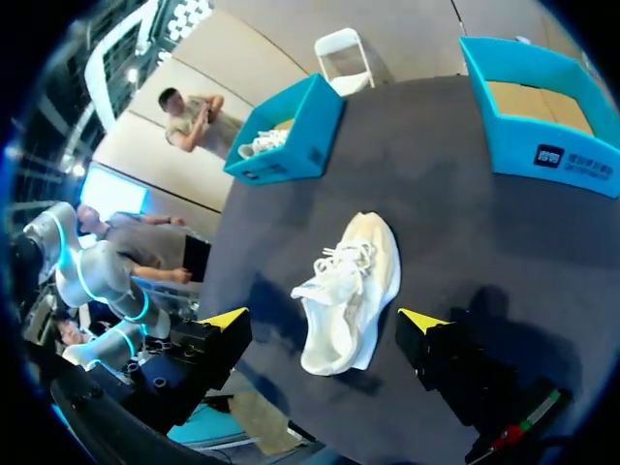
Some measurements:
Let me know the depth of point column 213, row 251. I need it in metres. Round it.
0.83 m.
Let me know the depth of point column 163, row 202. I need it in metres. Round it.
1.37 m.
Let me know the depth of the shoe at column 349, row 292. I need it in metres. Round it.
0.26 m.
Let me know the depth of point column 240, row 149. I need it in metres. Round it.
0.62 m.
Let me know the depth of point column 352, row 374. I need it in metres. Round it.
0.33 m.
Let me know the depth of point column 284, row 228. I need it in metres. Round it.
0.56 m.
